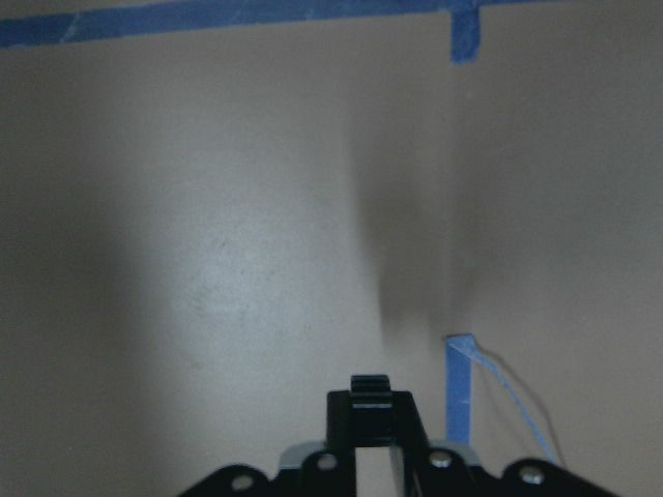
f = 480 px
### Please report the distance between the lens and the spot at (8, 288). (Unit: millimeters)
202 millimeters

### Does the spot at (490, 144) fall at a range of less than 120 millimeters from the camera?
no

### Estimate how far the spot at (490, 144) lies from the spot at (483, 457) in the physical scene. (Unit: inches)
5.2 inches

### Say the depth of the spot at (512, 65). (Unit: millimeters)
165 millimeters

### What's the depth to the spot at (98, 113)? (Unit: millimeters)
180 millimeters

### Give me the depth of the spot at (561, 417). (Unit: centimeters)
19.8 centimeters

